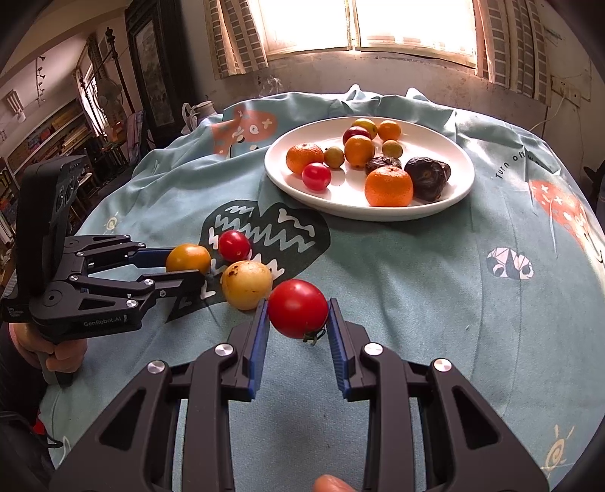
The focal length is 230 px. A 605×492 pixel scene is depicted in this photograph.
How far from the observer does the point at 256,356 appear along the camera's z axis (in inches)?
3.16

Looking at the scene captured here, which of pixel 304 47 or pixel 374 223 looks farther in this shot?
pixel 304 47

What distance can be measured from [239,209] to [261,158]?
118 mm

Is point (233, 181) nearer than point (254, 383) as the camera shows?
No

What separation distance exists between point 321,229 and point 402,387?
0.532 ft

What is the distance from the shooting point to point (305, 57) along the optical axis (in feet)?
2.817

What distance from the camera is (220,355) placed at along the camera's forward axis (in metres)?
0.074

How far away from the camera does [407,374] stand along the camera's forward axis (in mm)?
67

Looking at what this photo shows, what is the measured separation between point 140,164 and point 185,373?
1.827 ft

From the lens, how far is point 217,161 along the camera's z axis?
335 mm

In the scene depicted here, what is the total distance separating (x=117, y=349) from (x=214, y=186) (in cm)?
24.7

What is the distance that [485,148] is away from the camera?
0.254 m

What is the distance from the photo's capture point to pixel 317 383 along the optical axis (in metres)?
0.126

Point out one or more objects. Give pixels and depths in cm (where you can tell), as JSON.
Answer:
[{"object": "red tomato", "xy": [298, 314], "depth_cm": 10.4}, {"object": "white plate", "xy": [446, 196]}]

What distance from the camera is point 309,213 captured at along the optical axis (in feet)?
0.734

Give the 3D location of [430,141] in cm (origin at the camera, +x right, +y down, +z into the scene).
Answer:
(19.0, -15.4, 27.5)

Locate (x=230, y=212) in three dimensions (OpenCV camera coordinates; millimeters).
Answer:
(-76, -38, 247)

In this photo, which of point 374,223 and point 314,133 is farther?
point 314,133
